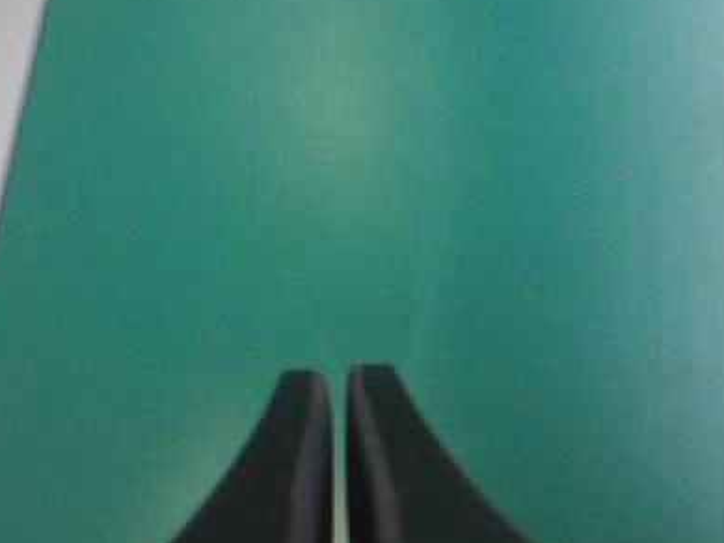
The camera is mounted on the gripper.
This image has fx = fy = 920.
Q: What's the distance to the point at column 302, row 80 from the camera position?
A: It's 35.7 cm away.
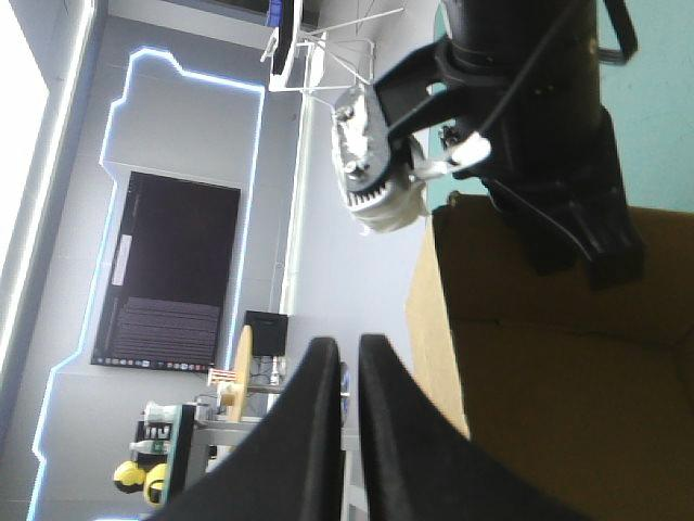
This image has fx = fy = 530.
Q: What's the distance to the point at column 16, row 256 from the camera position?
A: It's 372.0 cm away.
